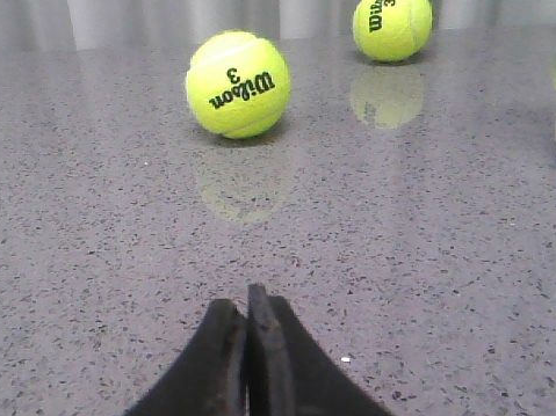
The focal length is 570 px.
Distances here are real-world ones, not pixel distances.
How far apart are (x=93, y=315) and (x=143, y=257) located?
4.2 centimetres

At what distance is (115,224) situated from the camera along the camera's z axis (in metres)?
0.287

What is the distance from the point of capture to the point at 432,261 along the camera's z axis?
0.251m

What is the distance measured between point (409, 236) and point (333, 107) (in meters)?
0.185

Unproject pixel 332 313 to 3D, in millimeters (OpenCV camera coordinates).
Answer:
(21, 41, 222)

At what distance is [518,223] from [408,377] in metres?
0.119

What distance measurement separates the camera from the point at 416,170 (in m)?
0.328

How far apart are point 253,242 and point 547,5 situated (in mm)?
548

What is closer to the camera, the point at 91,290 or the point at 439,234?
the point at 91,290

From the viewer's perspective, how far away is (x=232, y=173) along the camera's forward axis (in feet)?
1.093

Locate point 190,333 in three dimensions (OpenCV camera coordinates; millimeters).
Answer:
(-33, 47, 213)

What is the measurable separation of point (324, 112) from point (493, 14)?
1.160 ft

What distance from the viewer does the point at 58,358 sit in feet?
0.667

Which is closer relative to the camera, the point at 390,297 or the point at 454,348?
the point at 454,348

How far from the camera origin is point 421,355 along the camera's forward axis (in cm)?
20.2

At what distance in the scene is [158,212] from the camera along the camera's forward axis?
29.5cm

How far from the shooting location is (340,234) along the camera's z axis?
27.1 centimetres

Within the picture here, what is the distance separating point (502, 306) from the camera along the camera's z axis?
0.733ft

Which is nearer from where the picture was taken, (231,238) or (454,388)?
(454,388)

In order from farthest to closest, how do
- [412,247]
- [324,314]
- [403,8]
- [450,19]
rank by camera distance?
[450,19] > [403,8] > [412,247] > [324,314]

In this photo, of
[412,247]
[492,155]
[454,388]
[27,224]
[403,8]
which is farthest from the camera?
[403,8]

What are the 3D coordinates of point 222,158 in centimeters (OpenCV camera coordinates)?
(-3.5, -3.1, 35.4)

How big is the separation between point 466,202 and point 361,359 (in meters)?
0.128
